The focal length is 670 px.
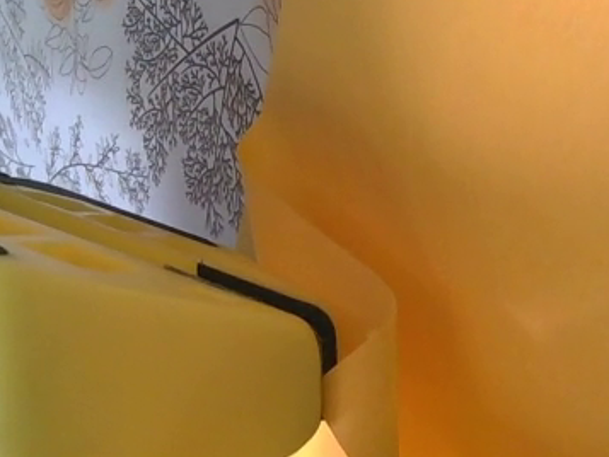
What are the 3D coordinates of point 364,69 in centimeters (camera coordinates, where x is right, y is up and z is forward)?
(0.9, 2.5, 10.4)

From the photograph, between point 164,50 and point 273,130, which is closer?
point 273,130

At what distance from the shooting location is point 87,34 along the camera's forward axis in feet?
0.689

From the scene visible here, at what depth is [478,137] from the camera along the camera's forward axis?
86 mm

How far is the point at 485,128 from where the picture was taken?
0.279ft

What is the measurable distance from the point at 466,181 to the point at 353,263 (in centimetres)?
2.6

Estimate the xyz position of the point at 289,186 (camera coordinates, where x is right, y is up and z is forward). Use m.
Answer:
(-0.003, 0.008, 0.126)

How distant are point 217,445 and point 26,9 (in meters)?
0.234

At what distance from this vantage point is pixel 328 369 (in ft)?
0.306

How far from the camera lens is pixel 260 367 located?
7.6 cm

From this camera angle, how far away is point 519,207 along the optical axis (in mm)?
82

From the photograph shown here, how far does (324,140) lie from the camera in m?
0.115

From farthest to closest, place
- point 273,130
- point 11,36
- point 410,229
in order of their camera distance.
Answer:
point 11,36 → point 273,130 → point 410,229

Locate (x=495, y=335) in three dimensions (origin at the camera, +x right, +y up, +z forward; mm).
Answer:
(25, -14, 86)

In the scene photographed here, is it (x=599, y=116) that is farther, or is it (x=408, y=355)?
(x=408, y=355)

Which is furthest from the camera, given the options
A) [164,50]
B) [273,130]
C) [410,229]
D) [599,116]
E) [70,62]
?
[70,62]

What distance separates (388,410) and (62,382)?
0.144ft

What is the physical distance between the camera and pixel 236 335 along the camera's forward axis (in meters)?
0.074

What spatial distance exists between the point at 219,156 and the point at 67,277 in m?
0.087

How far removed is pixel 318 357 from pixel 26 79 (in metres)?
0.233

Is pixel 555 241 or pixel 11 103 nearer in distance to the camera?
pixel 555 241

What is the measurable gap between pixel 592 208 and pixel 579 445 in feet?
0.095

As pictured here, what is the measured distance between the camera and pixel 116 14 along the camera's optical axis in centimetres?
18.9
